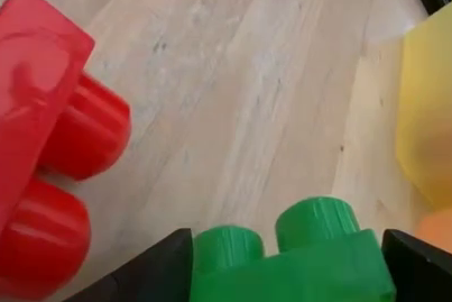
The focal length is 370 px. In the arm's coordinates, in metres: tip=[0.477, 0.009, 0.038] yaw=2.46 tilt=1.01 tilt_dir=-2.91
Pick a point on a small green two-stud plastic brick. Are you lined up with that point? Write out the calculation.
Small green two-stud plastic brick: pixel (287, 282)
Spot straight below the gripper: (290, 245)
Offset right in the picture ≈ -0.011 m
Offset up in the picture ≈ -0.012 m
Picture right, in the arm's axes = (cos(yaw), sin(yaw)) = (cos(2.46), sin(2.46)) = (-0.777, 0.630)
Picture up, in the arm's axes = (-sin(yaw), cos(yaw)) = (-0.630, -0.777)
Move = offset right * picture right + offset up * picture up = -0.011 * (-0.777, 0.630) + (-0.012) * (-0.630, -0.777) = (0.016, 0.002) m
Target = tip + move = (0.477, 0.009) + (0.016, 0.002) = (0.493, 0.011) m
Distance to move = sqrt(0.016^2 + 0.002^2) = 0.016 m
Lined up (within 0.02 m)? 0.016 < 0.02, so yes
